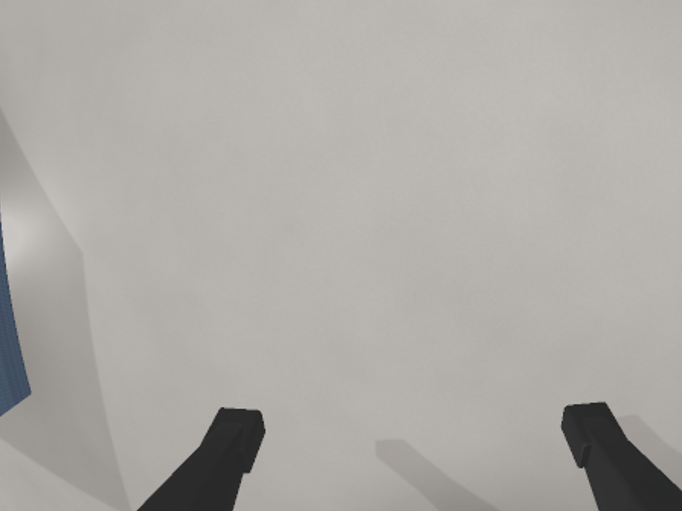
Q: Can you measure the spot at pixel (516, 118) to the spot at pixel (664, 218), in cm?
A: roughly 4.6 centimeters
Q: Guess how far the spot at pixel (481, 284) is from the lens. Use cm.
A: roughly 12.4 centimeters
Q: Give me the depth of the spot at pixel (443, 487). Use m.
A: roughly 0.148 meters
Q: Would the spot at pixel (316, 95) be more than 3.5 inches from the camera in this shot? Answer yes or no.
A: yes
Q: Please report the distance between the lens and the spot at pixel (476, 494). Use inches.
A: roughly 5.7 inches
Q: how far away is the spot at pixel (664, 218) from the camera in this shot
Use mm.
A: roughly 103 millimeters
